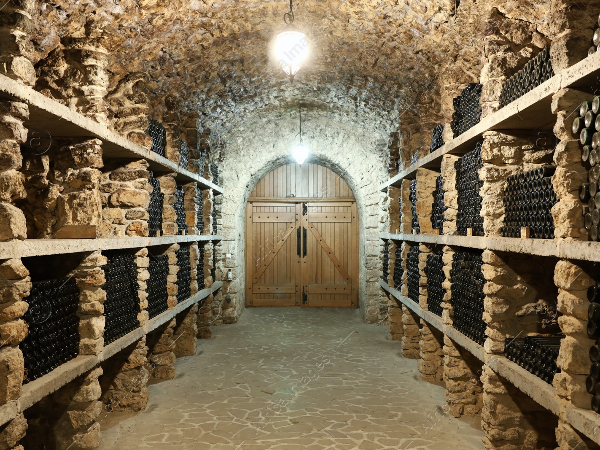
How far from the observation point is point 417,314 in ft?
22.8

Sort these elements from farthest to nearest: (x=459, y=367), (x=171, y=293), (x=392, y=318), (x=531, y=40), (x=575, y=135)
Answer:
(x=392, y=318) → (x=171, y=293) → (x=459, y=367) → (x=531, y=40) → (x=575, y=135)

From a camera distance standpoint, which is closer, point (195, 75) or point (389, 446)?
point (389, 446)

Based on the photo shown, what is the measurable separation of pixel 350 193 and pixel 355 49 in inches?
239

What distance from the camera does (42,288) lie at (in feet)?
12.8

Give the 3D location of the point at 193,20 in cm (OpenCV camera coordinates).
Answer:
(-123, -238, 563)

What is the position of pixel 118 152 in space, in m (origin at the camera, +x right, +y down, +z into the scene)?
(-1.91, -0.77, 5.08)

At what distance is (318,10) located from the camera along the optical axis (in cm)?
578

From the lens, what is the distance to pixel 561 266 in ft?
10.0

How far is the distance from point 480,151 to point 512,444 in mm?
2683

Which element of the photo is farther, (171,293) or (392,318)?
(392,318)

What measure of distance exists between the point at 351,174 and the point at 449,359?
246 inches

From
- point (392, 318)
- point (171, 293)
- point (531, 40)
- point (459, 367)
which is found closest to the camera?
point (531, 40)

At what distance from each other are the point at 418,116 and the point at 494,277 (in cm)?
433

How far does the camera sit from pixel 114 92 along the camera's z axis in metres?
5.66

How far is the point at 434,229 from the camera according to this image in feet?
21.0

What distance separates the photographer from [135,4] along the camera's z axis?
4846 millimetres

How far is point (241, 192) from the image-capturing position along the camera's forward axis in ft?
36.9

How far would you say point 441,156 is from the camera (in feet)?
19.2

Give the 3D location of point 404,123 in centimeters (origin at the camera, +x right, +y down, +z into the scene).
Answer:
(176, -170, 823)

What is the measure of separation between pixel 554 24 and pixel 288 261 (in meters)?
9.95

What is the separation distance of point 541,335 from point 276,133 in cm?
757

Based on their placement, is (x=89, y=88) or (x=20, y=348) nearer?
(x=20, y=348)
